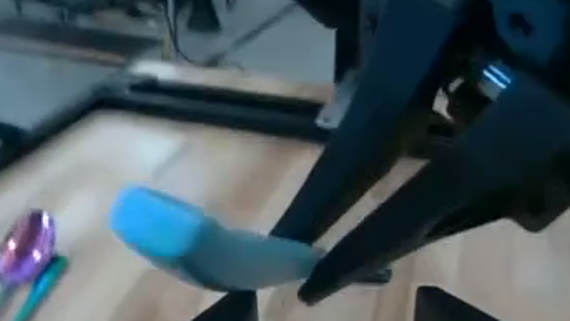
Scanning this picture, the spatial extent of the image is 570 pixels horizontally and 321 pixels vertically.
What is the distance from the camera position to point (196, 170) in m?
0.559

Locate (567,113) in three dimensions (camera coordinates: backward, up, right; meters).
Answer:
(-0.118, 0.010, 0.062)

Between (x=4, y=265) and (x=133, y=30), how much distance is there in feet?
12.934

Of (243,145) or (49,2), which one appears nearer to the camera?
(243,145)

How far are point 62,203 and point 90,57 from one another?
3.296 metres

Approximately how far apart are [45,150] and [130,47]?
10.940 ft

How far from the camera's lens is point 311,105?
678 millimetres

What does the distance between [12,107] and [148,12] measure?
6.311ft

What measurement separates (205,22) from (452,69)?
403.8 centimetres

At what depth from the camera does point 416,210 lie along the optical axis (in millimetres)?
130

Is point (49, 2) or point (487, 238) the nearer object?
point (487, 238)

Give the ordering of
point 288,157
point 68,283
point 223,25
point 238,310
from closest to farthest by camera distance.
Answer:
point 238,310
point 68,283
point 288,157
point 223,25

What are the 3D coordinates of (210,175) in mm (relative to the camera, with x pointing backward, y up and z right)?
(-552, -16, -76)

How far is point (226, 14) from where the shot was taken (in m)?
4.189

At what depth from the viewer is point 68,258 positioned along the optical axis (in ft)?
1.413

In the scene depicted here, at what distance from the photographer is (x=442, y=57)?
139 mm

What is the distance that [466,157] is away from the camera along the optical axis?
130 mm

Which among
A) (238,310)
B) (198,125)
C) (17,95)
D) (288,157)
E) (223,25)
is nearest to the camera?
(238,310)

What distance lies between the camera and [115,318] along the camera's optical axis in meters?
0.372

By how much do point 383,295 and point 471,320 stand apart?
1.060ft

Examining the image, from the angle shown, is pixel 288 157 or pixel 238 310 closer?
pixel 238 310

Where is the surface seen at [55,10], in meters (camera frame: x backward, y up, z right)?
(-4.474, 1.195, -1.849)

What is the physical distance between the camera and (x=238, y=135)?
2.069ft
